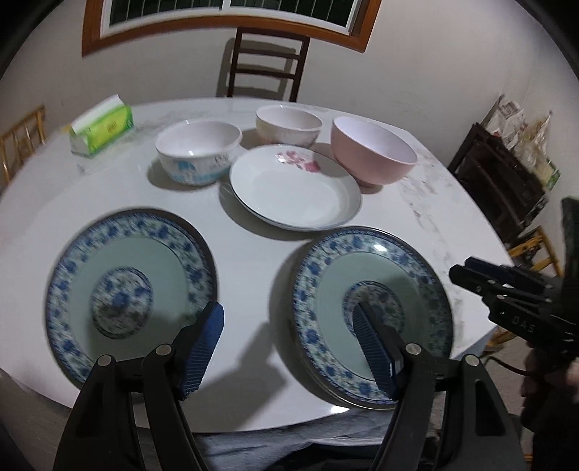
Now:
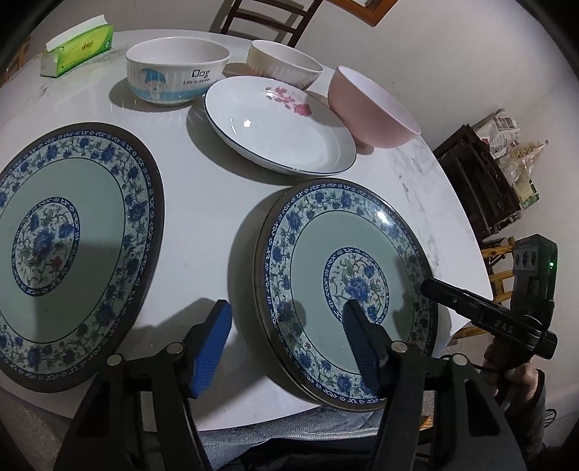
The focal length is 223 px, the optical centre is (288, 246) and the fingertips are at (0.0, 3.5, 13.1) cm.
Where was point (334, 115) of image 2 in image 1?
[339, 165]
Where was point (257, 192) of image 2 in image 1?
[282, 250]
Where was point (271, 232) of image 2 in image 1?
[295, 280]
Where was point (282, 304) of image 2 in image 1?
[310, 331]
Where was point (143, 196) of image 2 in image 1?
[199, 265]
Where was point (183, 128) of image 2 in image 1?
[217, 204]
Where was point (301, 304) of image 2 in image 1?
[325, 329]
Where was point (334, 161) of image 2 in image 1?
[345, 209]
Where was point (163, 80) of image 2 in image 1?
[193, 168]
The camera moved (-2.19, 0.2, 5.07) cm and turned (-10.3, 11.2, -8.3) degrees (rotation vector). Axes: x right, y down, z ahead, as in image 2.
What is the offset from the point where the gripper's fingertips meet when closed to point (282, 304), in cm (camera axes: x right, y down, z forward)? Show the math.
In image 1: (310, 331)
Lens distortion: small
With the camera's turn undone = (310, 331) rotated by (10.3, -11.2, 8.3) degrees = (257, 287)
Shift in x = 257 - 282 = -25 px
Pixels from centre = 257 - 288 = -31 px
Depth = (focal length * move right - pixels from centre * move ahead) / shift = (223 * (-2.19) - (-31) * 5.07) / (-25) = (-488.37 - (-157.17)) / (-25) = -331.2 / (-25) = 13.2 cm
Right of the camera = (x - centre x) * depth / focal length = (282 - 288) * 13.2 / 223 = -0.4 cm
Down from the camera = (y - centre y) * depth / focal length = (304 - 246) * 13.2 / 223 = 3.4 cm
Offset = (right, down, depth) - fingertips = (-0.4, 3.4, 13.2) - (0.0, 3.5, 13.1) = (-0.4, -0.1, 0.1) cm
Between the fingers? yes
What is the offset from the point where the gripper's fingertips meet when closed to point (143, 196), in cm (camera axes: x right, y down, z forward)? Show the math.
In image 1: (199, 265)
Lens distortion: too large to triangulate
Depth by eye ≈ 11.8 cm
Right of the camera ≈ -9.2 cm
Down from the camera ≈ -3.2 cm
Offset = (right, down, depth) - fingertips = (-9.2, -3.2, 11.8) - (0.0, 3.5, 13.1) = (-9.2, -6.7, -1.3) cm
Between the fingers? no
